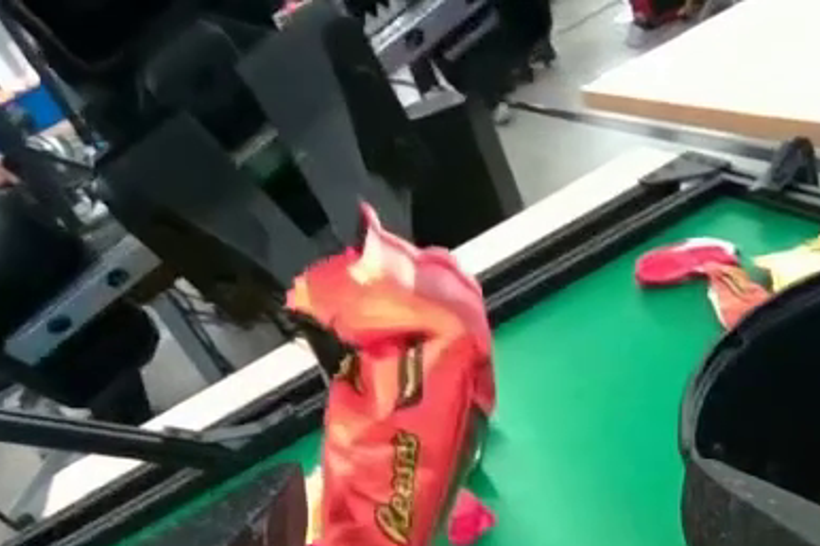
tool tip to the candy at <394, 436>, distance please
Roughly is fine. 2 cm.
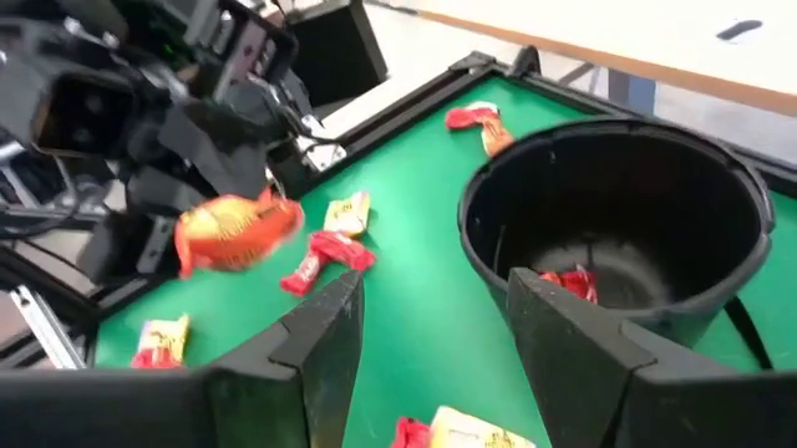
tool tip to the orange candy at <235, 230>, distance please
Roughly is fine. 10 cm.
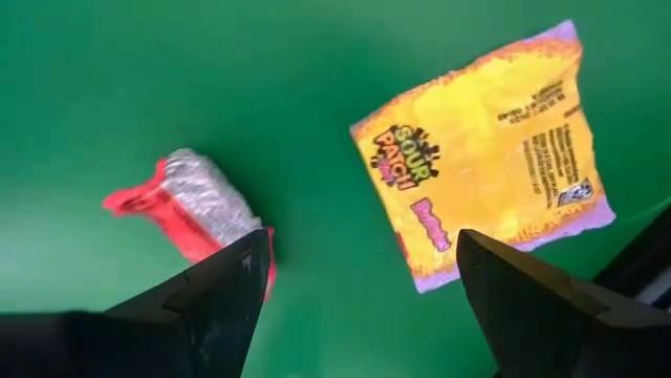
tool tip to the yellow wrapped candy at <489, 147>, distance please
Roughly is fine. 6 cm.
